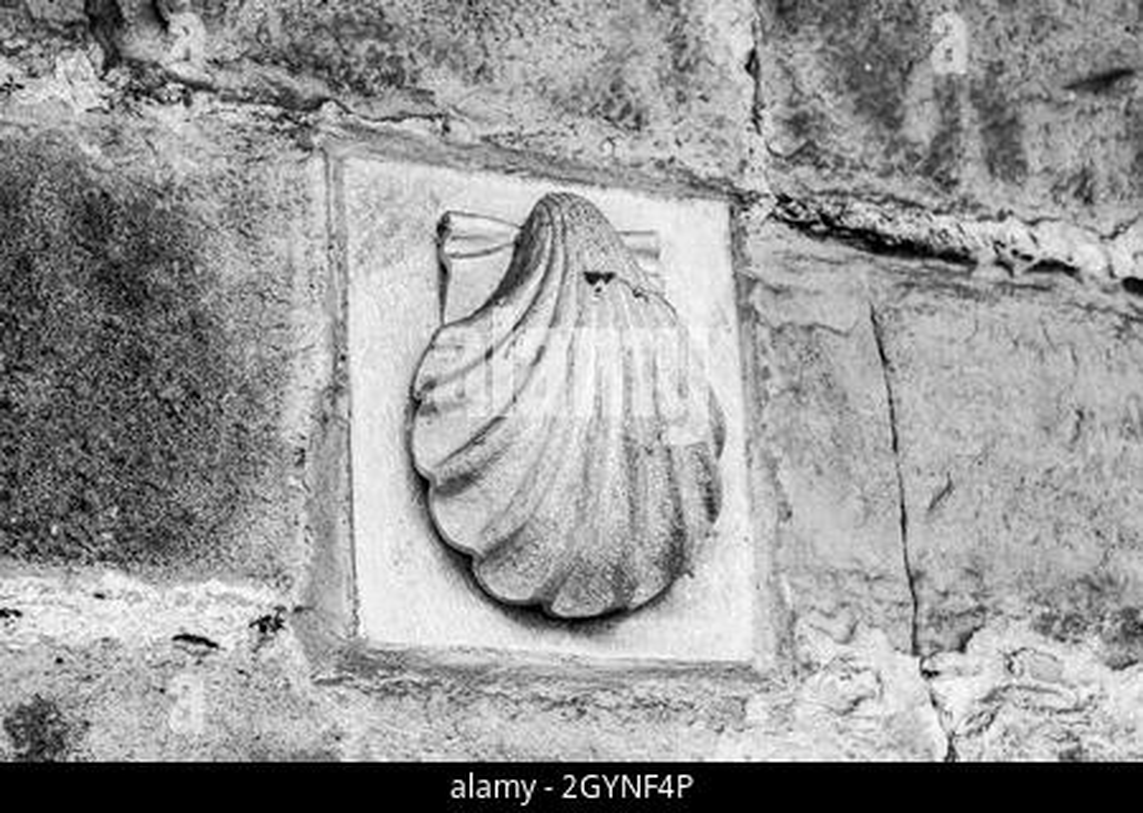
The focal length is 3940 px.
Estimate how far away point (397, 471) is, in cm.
141.9
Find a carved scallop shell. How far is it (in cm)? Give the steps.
Pixel: (570, 428)
Edge pixels: (554, 194), (585, 616)
Size in the image = sqrt((585 - 554)**2 + (616 - 194)**2) = 423 px
Physical size ~ 15.3 cm
Distance = focal length * physical size / size in the image = 3940 * 15.3 / 423 = 142.5 cm
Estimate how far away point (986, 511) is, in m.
1.54
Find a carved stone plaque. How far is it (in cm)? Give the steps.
Pixel: (557, 438)
Edge pixels: (450, 168), (623, 656)
Size in the image = sqrt((623 - 450)**2 + (656 - 168)**2) = 518 px
Physical size ~ 18.8 cm
Distance = focal length * physical size / size in the image = 3940 * 18.8 / 518 = 143.0 cm
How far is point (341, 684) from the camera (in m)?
1.39
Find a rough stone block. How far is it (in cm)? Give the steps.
Pixel: (824, 435)
Edge pixels: (793, 232), (854, 628)
Size in the image = sqrt((854 - 793)**2 + (628 - 232)**2) = 401 px
Physical size ~ 15.5 cm
Distance = focal length * physical size / size in the image = 3940 * 15.5 / 401 = 152.3 cm
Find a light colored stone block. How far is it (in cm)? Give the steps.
Pixel: (384, 410)
Edge pixels: (394, 161), (638, 659)
Size in the image = sqrt((638 - 394)**2 + (659 - 161)**2) = 555 px
Physical size ~ 20.4 cm
Distance = focal length * physical size / size in the image = 3940 * 20.4 / 555 = 144.8 cm
